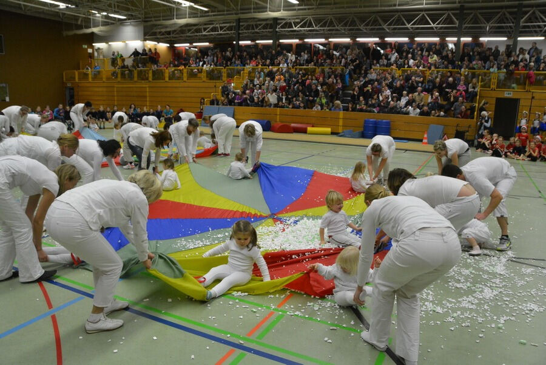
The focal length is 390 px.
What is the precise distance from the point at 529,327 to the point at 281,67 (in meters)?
19.0

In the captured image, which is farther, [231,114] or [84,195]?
[231,114]

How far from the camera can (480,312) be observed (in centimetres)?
364

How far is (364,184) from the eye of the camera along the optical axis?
22.9ft

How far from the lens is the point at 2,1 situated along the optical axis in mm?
22672

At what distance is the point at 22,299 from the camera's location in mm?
3686

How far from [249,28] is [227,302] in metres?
27.1

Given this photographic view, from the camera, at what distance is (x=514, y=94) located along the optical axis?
16.5 m

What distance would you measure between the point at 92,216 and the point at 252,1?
22.2m

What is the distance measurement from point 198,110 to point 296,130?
298 inches

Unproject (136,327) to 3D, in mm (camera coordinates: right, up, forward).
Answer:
(-1165, -1235, 3281)

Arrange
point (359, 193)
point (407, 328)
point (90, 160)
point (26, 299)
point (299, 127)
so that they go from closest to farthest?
1. point (407, 328)
2. point (26, 299)
3. point (90, 160)
4. point (359, 193)
5. point (299, 127)

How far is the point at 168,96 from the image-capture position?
965 inches

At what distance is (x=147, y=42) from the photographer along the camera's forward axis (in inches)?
1222

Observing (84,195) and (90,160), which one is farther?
(90,160)

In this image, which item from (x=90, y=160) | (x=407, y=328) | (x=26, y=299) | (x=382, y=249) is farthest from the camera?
(x=90, y=160)

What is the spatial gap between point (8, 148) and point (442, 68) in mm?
18008

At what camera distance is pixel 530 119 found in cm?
1623

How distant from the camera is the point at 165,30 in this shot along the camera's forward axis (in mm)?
28594

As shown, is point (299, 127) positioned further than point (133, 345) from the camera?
Yes

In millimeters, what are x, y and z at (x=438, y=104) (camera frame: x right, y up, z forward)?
(7139, 3341, 16578)

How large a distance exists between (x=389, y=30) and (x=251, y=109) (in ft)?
34.0

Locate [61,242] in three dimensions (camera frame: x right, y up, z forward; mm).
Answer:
(-1619, -460, 2951)
